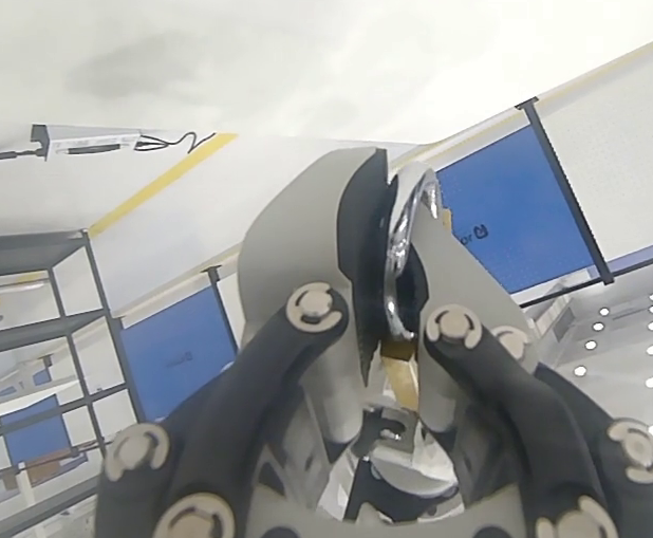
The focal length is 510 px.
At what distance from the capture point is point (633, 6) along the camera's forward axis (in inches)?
14.24

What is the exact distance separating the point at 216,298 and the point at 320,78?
4487 millimetres

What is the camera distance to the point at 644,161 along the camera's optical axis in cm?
254.5

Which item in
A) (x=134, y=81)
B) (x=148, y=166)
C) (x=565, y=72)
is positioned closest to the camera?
(x=134, y=81)

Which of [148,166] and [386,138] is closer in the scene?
[386,138]

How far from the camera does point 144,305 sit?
5316 mm

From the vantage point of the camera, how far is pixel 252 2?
0.23 metres

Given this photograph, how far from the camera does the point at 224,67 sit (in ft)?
0.94

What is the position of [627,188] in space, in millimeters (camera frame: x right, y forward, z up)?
(1691, 2621, 438)

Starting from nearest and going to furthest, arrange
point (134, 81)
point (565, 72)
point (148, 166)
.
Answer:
point (134, 81) < point (565, 72) < point (148, 166)

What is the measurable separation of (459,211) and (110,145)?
2250mm

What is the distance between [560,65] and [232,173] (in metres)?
2.08

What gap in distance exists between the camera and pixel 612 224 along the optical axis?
2701 mm

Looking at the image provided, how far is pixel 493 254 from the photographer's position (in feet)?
10.34

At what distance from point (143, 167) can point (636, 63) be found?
2.58m

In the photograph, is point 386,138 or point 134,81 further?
point 386,138

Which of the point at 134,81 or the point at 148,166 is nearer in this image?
the point at 134,81

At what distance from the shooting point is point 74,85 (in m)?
0.26

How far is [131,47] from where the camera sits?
240 mm

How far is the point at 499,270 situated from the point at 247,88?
120.31 inches

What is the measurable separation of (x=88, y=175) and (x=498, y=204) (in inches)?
89.23

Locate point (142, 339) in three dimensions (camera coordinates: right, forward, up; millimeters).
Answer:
(-1812, 5396, -686)

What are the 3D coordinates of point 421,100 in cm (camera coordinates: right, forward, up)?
(8.8, 45.7, 15.8)
